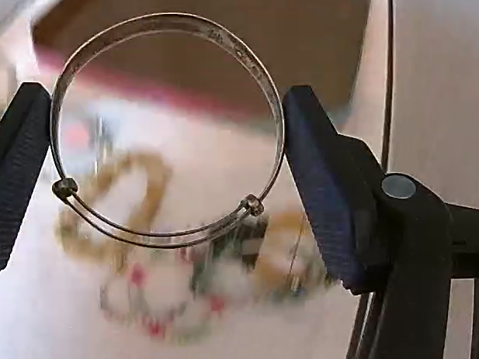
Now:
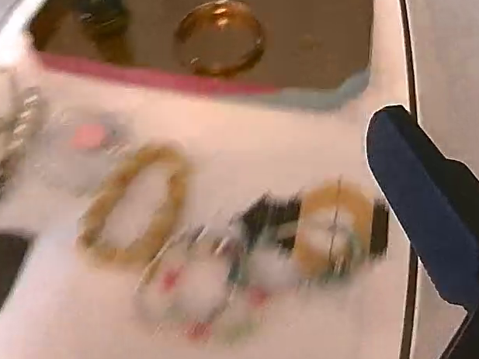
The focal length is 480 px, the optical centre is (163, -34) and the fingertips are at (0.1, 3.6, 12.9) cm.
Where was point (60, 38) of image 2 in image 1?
[62, 39]
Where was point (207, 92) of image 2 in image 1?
[194, 109]
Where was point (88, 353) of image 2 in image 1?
[50, 336]
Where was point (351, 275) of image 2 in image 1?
[305, 295]
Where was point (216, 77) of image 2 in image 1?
[204, 96]
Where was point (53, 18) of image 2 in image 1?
[59, 20]
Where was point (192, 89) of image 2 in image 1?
[181, 104]
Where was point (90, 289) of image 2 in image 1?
[61, 276]
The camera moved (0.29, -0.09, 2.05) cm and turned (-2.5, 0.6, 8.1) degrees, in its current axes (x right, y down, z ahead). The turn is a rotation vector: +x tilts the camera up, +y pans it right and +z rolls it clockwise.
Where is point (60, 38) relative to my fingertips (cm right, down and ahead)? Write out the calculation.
Match in image 1: (62, 39)
Lens distortion: small
Without the rotation = (62, 39) rotated by (2.5, -0.6, -8.1) degrees = (67, 32)
Disparity in x = 67 - 60 = 7 px, too small to triangulate
Estimated depth: about 36.9 cm
Right of the camera: about -8.1 cm
Down from the camera: about 5.7 cm
From the fingertips = (right, down, depth) - fingertips = (-8.1, 5.7, 36.9) - (0.1, 3.6, 12.9) = (-8.2, 2.1, 24.0) cm
Would closing now pinch that exact spot? no
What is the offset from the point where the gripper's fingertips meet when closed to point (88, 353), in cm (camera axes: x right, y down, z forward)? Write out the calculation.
Match in image 1: (50, 336)
Lens distortion: too large to triangulate
Estimated depth: about 17.3 cm
Right of the camera: about -3.6 cm
Down from the camera: about 18.7 cm
From the fingertips = (right, down, depth) - fingertips = (-3.6, 18.7, 17.3) - (0.1, 3.6, 12.9) = (-3.7, 15.1, 4.4) cm
Would closing now pinch that exact spot? no
